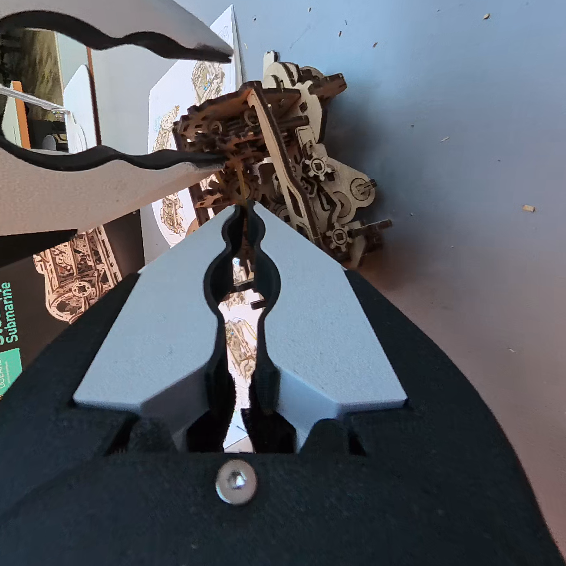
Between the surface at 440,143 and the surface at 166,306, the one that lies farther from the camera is the surface at 440,143.
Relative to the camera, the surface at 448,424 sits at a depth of 3 inches.
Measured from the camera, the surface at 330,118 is 7 inches away.
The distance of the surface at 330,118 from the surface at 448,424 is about 6 inches.
